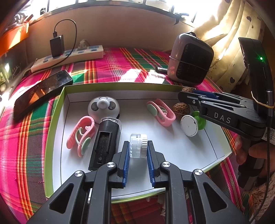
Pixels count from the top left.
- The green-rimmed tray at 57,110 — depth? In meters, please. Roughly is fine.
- 0.10 m
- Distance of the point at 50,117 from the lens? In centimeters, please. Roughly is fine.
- 13 cm
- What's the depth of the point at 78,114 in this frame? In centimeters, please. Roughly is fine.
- 14 cm
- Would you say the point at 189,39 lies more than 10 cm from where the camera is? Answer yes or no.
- Yes
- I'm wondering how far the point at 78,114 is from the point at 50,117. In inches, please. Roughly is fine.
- 2 in
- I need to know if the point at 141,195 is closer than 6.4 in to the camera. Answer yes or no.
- Yes
